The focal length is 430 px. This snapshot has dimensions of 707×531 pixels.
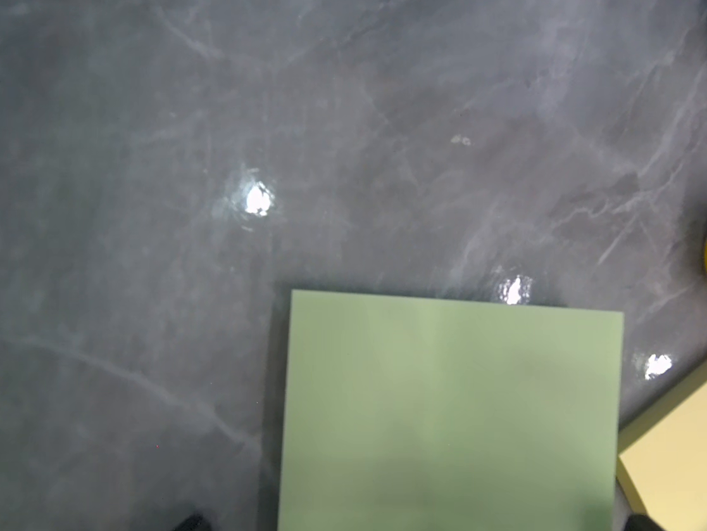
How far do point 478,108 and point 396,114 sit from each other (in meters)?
0.023

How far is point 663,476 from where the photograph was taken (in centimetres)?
10.4

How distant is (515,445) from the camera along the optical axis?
9.7 cm

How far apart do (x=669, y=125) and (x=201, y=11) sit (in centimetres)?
13.0

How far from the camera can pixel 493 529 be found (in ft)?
0.314

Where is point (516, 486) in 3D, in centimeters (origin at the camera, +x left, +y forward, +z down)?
(-4.0, 9.6, 5.1)

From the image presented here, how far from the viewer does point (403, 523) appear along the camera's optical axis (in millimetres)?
97

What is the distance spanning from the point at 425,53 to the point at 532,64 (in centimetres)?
3.1

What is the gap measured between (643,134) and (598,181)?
0.069 feet

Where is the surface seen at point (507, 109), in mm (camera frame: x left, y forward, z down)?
(-43, 114, -40)

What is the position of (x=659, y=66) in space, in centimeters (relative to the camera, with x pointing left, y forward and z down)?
(-9.2, 11.9, -5.6)

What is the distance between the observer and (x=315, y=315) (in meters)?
0.098

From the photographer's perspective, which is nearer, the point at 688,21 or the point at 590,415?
the point at 590,415

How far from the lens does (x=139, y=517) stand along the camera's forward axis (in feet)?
0.330

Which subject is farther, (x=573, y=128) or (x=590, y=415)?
(x=573, y=128)

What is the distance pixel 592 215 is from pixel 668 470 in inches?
2.82

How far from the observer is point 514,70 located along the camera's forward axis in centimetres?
11.4

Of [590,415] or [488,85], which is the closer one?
[590,415]

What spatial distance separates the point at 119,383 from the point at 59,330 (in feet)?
0.052

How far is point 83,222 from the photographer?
0.103 meters

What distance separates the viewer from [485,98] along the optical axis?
0.371 ft
